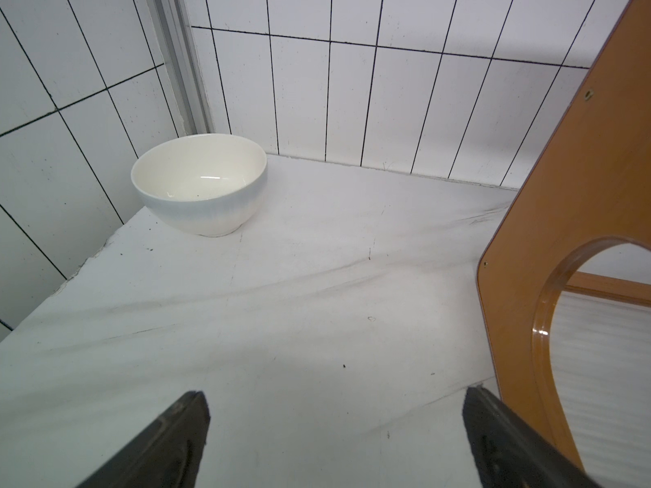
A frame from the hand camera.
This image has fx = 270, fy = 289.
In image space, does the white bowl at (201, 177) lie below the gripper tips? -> No.
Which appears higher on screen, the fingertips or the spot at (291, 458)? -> The fingertips are higher in the camera image.
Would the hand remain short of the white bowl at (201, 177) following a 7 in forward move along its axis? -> yes
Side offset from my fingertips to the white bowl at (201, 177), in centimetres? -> For the fingers to line up with the white bowl at (201, 177), the hand should shift 14.7 cm left.
